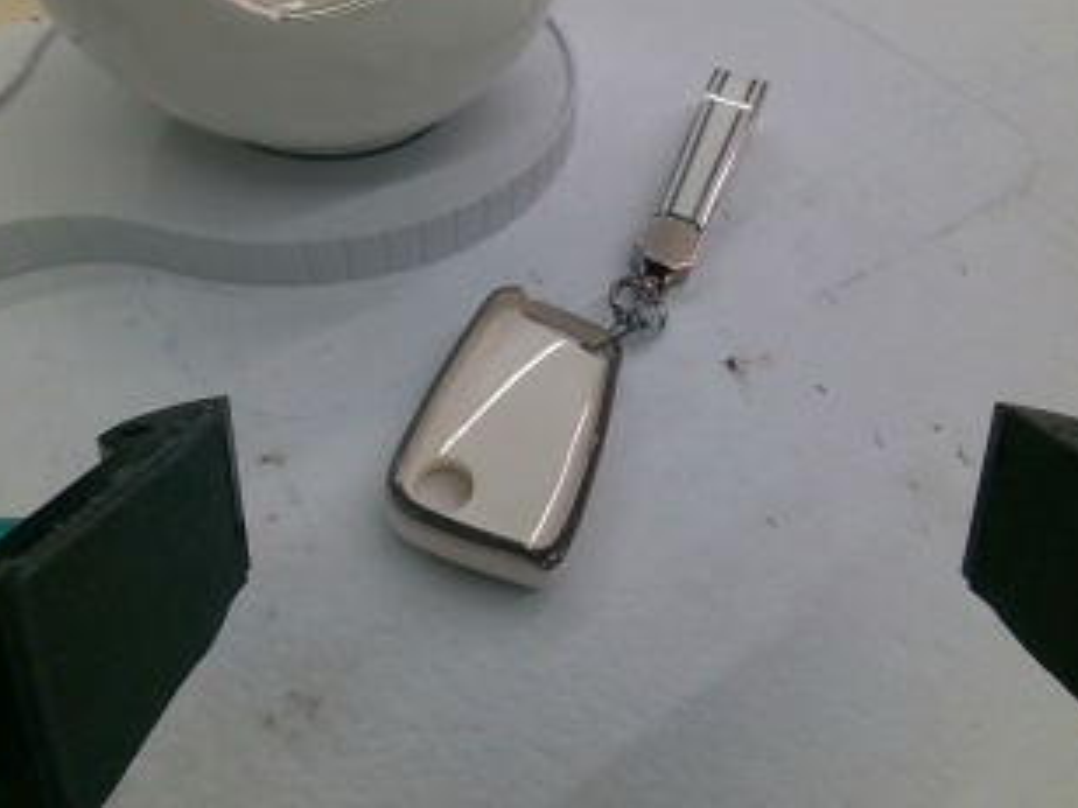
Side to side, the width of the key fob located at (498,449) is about 4 centimeters.
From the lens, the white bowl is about 16 centimeters away.
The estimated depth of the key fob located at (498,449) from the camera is 16 centimeters.
